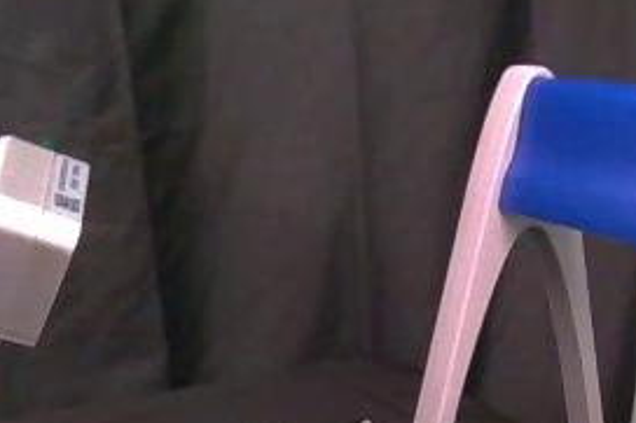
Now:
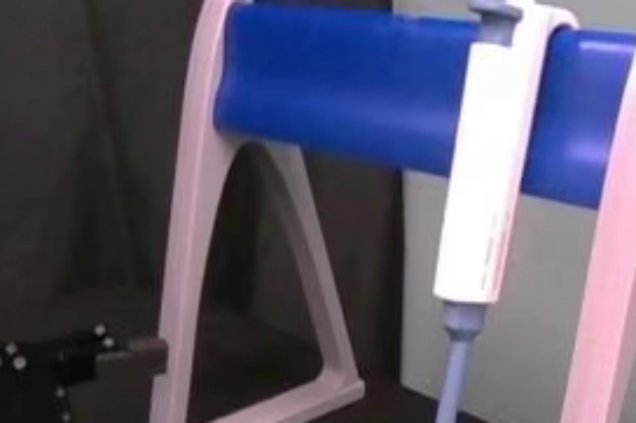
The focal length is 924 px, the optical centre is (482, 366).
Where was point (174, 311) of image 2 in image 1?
[434, 403]
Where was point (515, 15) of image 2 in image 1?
out of view
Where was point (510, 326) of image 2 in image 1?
out of view
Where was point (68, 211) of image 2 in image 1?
[318, 283]
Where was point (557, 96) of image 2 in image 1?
out of view
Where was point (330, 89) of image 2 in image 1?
out of view
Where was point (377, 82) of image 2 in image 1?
out of view
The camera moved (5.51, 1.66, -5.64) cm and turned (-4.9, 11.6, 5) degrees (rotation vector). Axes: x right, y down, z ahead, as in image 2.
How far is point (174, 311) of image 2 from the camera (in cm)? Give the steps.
In image 1: (434, 403)
Lens distortion: small
With the camera's turn undone = (434, 403) rotated by (4.9, -11.6, -5) degrees = (242, 336)
Shift in x = 242 - 174 = 68 px
Pixels from centre = 242 - 482 = -240 px
Depth = (focal length · move right - pixels from centre · move ahead) / shift = (924 · 5.51 - (-240) · (-5.64)) / 68 = (5091.24 - 1353.6) / 68 = 3737.64 / 68 = 55.0 cm
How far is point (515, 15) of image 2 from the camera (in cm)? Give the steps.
In image 1: out of view, so can't triangulate
Depth ≈ 35.4 cm
